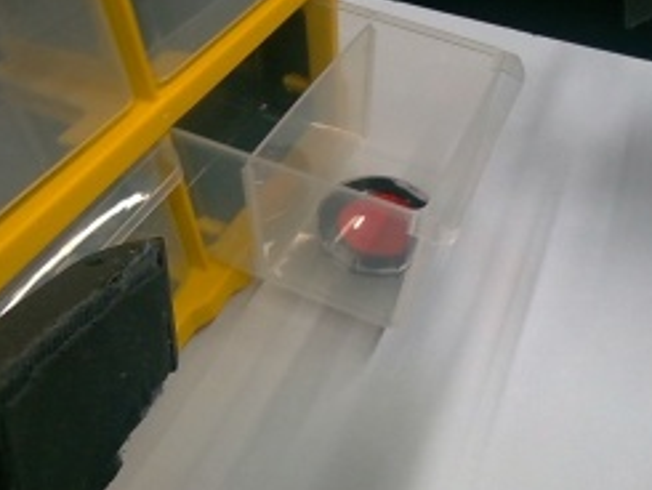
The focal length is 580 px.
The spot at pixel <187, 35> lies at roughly 21 cm from the camera.
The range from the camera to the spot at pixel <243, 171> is 21 cm.
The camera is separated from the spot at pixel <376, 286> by 24 cm.
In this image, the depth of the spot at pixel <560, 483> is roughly 23 cm.
